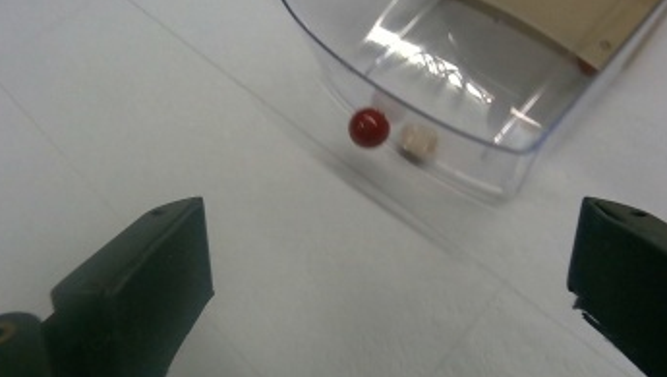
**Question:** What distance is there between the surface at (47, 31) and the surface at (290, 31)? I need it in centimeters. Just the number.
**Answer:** 15.8

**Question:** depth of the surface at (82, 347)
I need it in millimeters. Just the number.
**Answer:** 61

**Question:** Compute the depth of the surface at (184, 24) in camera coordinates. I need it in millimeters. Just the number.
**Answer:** 261

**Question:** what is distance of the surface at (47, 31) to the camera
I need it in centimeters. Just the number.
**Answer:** 27.2

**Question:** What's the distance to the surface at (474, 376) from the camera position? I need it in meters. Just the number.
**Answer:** 0.153

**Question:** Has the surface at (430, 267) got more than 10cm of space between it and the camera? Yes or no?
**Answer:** Yes.

